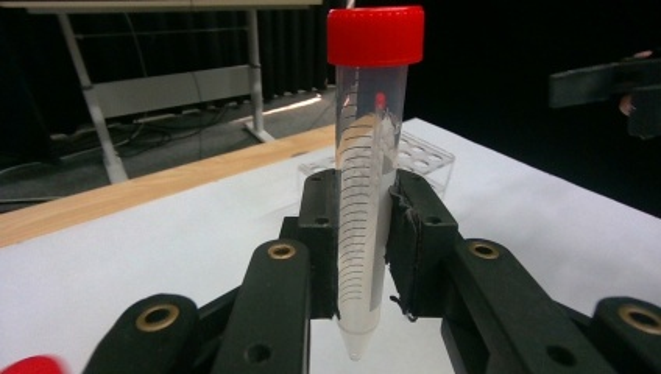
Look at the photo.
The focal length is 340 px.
[request] Is the tube near column 370, row 155 or the spot at pixel column 480, row 77 the nearer one? Answer in a sentence.
[reply] The tube near column 370, row 155 is the nearer one.
[request] distance camera the spot at pixel column 42, row 120
Tell me briefly.
[reply] 128.7 centimetres or so.
[request] What's the 3D distance the tube near column 370, row 155 to the spot at pixel column 28, row 342? Answer in a sentence.
[reply] The distance is about 30.9 centimetres.
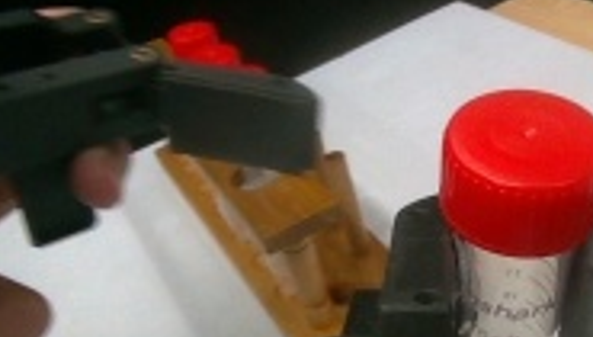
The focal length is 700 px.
[request] Is the red-capped test tube near column 520, row 267 or the spot at pixel column 293, row 261 the nearer one? Answer in a sentence.
[reply] The red-capped test tube near column 520, row 267 is the nearer one.
[request] distance camera the spot at pixel column 181, row 216
Tell me briefly.
[reply] 46.0 centimetres or so.
[request] What's the 3D distance the spot at pixel column 139, row 216 to the spot at pixel column 536, row 277? Answer in a sentence.
[reply] The distance is about 41.8 centimetres.
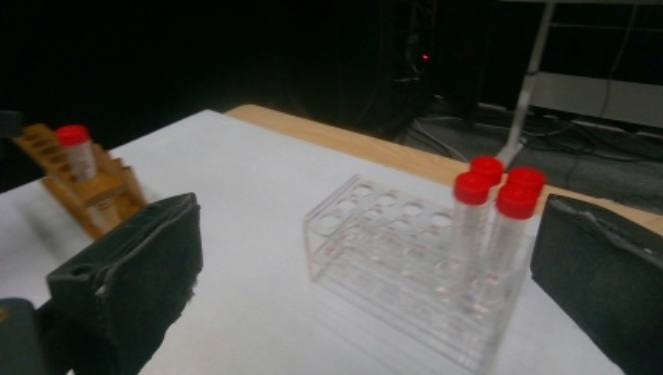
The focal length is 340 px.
[request] Is the spot at pixel column 599, row 188 or the wooden rack near column 86, row 188 the nearer one? Answer in a sentence.
[reply] The wooden rack near column 86, row 188 is the nearer one.
[request] distance camera the spot at pixel column 537, row 55
Tell me briefly.
[reply] 136.9 centimetres or so.
[request] What's the 3D distance the spot at pixel column 649, row 225 to the wooden rack near column 86, row 188? Answer in a sentence.
[reply] The distance is about 56.7 centimetres.
